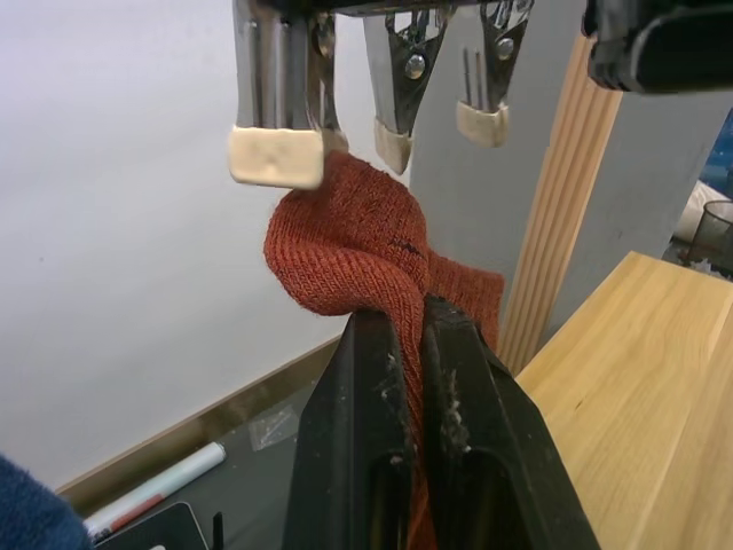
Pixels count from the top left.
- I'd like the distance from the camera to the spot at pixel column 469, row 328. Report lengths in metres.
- 0.076 metres.
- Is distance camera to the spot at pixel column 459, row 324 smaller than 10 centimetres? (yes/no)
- Yes.
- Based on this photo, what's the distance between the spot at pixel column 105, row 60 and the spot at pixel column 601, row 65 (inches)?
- 25.4 inches.
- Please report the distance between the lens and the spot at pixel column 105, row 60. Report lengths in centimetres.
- 55.9 centimetres.
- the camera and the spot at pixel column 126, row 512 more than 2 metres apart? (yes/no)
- No.
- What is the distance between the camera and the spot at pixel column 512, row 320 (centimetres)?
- 47.2 centimetres.
